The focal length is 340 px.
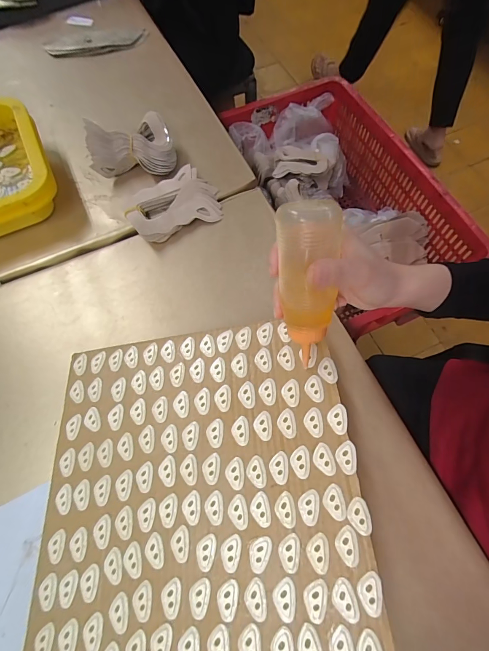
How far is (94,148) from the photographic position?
1.498 ft

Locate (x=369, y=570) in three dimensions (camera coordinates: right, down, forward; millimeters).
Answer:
(92, 181, 249)

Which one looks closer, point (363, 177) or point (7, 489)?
point (7, 489)

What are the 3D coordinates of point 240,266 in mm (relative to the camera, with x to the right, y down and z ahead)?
(-5, -77, 440)

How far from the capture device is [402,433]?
35.6cm

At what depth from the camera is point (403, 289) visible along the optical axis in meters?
0.293

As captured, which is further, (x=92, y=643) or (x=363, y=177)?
(x=363, y=177)

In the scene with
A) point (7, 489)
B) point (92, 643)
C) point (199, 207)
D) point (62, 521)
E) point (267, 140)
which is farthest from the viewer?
point (267, 140)

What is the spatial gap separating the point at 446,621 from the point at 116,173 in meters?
0.635

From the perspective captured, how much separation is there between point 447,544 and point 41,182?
597 mm

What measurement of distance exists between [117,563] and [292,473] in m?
0.167

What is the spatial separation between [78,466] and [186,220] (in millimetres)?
316

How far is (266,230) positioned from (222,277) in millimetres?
92

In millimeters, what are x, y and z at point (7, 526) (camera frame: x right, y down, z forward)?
(-233, 198, 332)

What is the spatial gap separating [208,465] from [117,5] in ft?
2.775

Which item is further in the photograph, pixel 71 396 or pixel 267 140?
pixel 267 140

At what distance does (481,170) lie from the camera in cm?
137.5

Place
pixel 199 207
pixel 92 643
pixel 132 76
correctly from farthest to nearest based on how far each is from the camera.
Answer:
pixel 132 76
pixel 199 207
pixel 92 643

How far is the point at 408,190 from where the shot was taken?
2.460 feet

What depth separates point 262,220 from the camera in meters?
0.463

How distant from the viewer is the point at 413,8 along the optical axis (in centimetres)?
152.6

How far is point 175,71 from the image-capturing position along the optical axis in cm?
58.9

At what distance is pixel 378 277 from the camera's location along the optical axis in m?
0.272
